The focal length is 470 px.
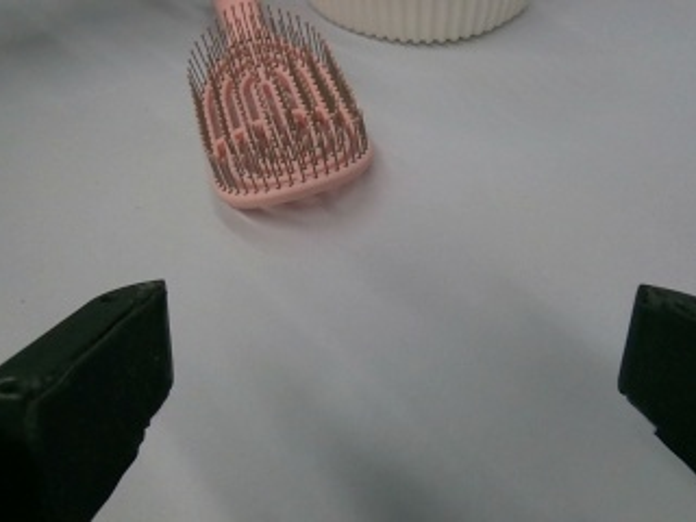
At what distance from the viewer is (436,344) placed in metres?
0.157

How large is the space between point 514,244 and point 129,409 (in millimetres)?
145

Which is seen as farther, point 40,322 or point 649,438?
point 40,322

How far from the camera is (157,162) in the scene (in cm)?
22.6

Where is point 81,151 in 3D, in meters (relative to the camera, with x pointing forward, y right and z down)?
(0.237, -0.135, -0.055)

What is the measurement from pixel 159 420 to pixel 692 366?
0.142 m

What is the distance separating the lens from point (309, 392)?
0.498 feet

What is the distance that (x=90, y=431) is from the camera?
0.213 ft

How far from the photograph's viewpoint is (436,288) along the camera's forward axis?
170 mm

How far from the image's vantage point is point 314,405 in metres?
0.149

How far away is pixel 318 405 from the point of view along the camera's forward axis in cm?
14.9

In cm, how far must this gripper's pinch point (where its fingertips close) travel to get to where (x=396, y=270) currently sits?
6.4

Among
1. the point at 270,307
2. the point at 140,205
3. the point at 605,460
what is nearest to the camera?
the point at 605,460

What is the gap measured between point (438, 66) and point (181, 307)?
0.179 metres

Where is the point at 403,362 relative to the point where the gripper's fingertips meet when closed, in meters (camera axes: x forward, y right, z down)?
(0.042, 0.009, 0.027)

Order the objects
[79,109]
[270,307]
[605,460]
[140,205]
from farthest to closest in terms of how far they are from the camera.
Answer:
[79,109]
[140,205]
[270,307]
[605,460]

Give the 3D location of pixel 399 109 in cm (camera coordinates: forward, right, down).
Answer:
(23.2, 2.5, -7.4)

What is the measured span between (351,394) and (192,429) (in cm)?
5.1

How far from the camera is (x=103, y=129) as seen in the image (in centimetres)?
24.6

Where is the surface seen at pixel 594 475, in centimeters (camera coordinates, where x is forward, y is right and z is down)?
(12.9, 6.8, 5.9)

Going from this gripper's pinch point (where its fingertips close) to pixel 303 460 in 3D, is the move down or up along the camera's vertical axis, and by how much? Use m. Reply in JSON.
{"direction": "down", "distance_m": 0.052}

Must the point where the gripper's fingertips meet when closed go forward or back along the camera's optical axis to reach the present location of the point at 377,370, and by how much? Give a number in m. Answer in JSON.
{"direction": "forward", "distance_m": 0.041}

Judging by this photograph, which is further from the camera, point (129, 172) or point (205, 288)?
point (129, 172)

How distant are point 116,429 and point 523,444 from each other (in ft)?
0.364

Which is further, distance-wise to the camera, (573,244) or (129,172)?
(129,172)

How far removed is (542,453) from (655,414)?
6.0 cm

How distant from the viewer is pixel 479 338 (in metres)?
0.157
